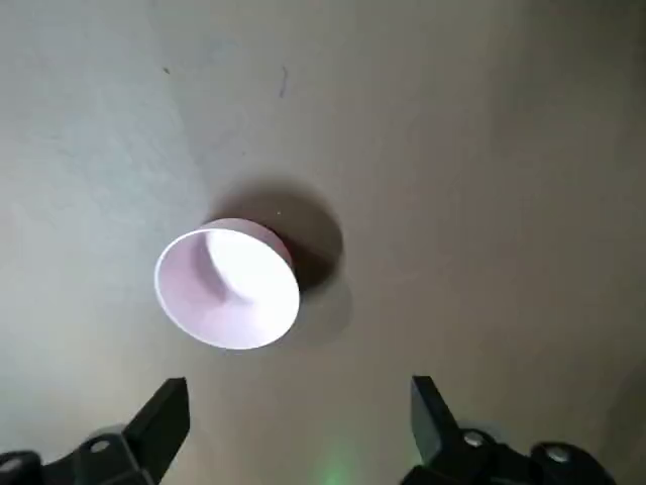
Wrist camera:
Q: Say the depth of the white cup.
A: roughly 37.3 cm
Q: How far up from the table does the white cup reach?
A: roughly 4.3 cm
